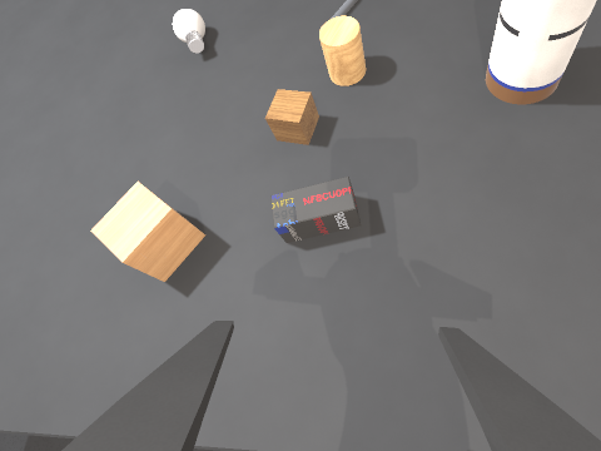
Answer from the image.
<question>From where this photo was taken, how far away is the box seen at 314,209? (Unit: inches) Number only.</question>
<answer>11.2</answer>
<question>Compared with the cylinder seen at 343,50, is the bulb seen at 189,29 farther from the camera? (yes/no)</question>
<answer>Yes.</answer>
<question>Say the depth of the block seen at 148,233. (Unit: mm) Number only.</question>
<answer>291</answer>
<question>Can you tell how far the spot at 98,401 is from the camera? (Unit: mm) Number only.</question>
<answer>306</answer>
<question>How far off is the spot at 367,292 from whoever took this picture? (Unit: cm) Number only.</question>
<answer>28.3</answer>
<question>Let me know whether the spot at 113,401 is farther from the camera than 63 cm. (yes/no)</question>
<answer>No.</answer>
